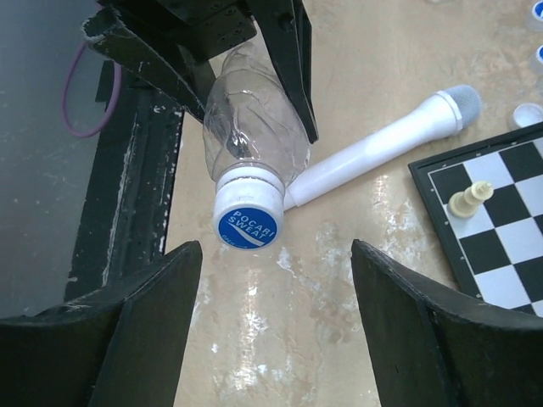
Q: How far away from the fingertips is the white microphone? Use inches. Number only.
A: 11
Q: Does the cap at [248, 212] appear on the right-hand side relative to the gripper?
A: no
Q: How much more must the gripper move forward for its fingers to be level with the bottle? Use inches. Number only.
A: 2
